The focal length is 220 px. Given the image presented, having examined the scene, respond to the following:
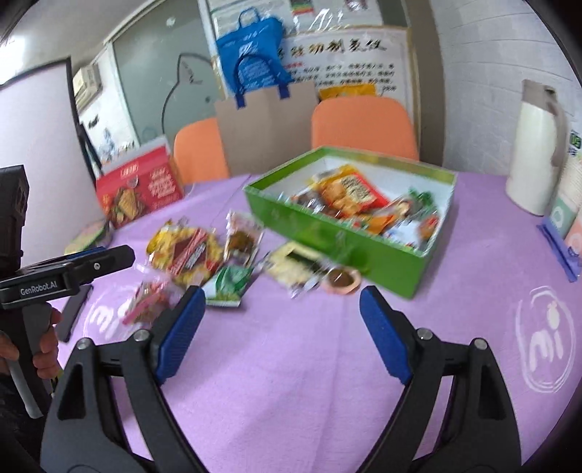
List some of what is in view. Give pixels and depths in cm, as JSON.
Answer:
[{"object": "round table", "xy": [327, 364], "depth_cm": 17.2}, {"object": "small round cup-shaped snack", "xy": [342, 280], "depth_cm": 23.7}, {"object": "blue bag", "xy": [255, 51], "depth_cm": 70.4}, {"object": "pale packet", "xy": [291, 267], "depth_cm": 26.2}, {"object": "green packet", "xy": [227, 284], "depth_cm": 24.1}, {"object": "open green box", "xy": [338, 251], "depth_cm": 24.9}]

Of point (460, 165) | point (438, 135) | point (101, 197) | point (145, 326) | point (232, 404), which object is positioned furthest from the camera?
point (438, 135)

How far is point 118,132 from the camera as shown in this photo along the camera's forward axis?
1346mm

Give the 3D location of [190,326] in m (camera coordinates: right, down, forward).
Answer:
(-0.041, 0.044, 0.089)

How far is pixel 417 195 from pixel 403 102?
81.8 centimetres

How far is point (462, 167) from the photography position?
666 millimetres

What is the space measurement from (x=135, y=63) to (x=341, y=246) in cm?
170.6

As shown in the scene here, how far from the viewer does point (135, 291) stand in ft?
0.97

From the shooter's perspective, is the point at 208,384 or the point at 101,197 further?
the point at 101,197

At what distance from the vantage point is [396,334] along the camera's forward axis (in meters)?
0.07

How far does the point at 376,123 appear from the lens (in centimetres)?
62.0

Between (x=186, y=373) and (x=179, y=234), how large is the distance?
18.0cm

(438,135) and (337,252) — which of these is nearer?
(337,252)

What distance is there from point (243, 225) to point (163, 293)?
14.9 cm

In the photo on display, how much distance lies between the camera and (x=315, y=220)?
25.0cm

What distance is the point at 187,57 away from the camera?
90.9cm

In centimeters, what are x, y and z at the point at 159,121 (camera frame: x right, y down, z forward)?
(-81.1, -72.1, 121.6)

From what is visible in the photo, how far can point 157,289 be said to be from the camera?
232 mm
